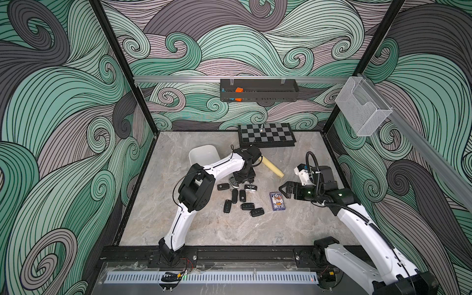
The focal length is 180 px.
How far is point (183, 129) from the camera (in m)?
1.271
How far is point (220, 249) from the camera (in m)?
0.780
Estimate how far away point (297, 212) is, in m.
0.879
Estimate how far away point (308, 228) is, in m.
0.827
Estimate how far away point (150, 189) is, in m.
0.960
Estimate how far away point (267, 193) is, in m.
0.948
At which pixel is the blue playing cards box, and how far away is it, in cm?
(276, 198), 90.3 cm
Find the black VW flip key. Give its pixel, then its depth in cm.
(243, 195), 92.5 cm
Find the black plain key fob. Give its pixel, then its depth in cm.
(235, 191), 93.6 cm
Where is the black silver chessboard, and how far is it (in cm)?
(255, 135), 116.3 cm
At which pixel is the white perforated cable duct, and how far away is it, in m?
(251, 277), 0.707 m
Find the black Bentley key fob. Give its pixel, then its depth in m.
(248, 187), 0.952 m
